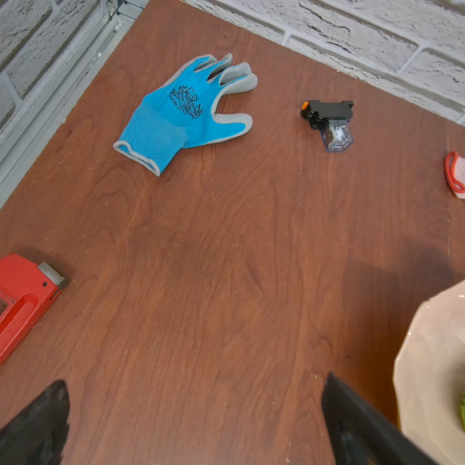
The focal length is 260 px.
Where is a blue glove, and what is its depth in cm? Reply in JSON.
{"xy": [176, 121], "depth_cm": 32.9}
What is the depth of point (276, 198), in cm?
33.2
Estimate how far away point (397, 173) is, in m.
0.382
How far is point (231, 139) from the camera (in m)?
0.351
